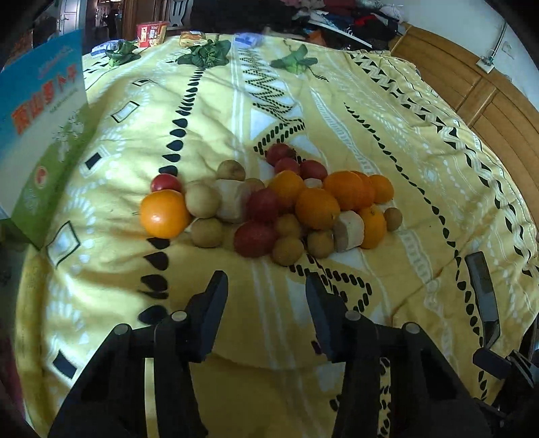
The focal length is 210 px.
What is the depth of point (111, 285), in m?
0.090
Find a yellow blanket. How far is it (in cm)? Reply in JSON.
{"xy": [358, 111], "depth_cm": 34.6}
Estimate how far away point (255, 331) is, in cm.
10.9
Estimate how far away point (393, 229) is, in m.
0.190
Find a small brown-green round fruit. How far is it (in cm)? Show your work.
Position in the image: (287, 251)
Edges: (282, 265), (293, 237)
Apparent size = √((293 − 282)² + (265 − 237)²) = 30 px
Actual size ≈ 2.2 cm
Depth = focal length × actual size / apparent size = 210 × 2.2 / 30 = 15.4 cm
